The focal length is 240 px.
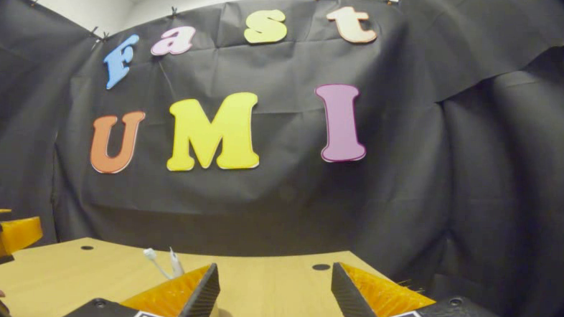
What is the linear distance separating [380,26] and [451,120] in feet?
1.933

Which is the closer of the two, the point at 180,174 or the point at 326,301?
the point at 326,301

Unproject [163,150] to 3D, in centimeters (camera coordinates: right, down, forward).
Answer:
(-44.2, -3.5, 78.5)

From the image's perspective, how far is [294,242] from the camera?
719 mm

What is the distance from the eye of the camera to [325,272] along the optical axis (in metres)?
0.548

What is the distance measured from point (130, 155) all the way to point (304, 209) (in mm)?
718

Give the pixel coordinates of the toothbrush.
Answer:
(151,256)

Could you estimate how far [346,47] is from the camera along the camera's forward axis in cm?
83.0

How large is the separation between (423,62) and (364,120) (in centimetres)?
44.7

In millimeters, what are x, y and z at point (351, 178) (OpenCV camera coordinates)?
(227, 75, 730)

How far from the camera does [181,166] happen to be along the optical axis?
767 millimetres

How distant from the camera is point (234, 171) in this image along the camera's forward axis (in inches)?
29.51

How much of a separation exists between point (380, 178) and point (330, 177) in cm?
17.5

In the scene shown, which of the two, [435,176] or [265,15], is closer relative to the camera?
[435,176]

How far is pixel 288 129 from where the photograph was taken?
0.763 metres

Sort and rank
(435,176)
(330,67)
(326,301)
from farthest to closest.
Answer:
(330,67) → (435,176) → (326,301)

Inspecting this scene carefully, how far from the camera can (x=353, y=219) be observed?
718mm

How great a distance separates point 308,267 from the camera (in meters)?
0.602
